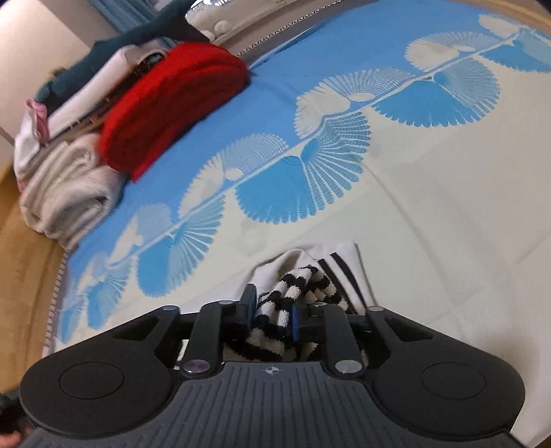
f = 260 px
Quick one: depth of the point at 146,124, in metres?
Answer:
0.707
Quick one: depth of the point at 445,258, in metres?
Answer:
0.213
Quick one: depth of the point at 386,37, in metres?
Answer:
0.474
